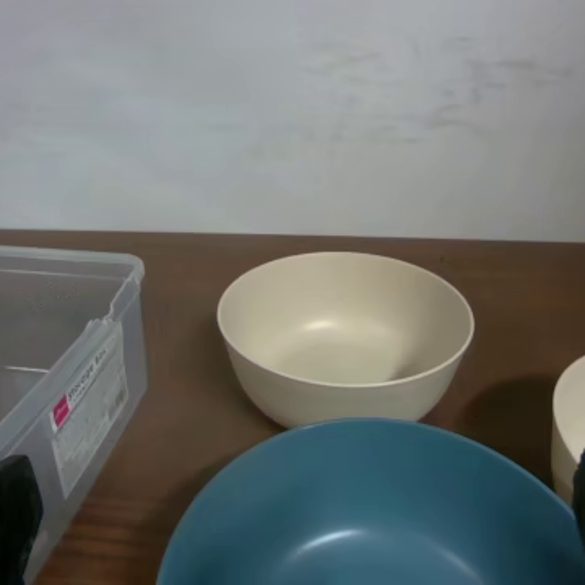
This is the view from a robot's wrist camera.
### The blue bowl seen at <364, 501> is where the label has to end up. Which way does it move, left or right?
right

### Which direction in the image, down or up, should the label be moved toward the blue bowl seen at <364, 501>?
down

### fingertips past the blue bowl seen at <364, 501> after moving the gripper 7.3cm forward?
no

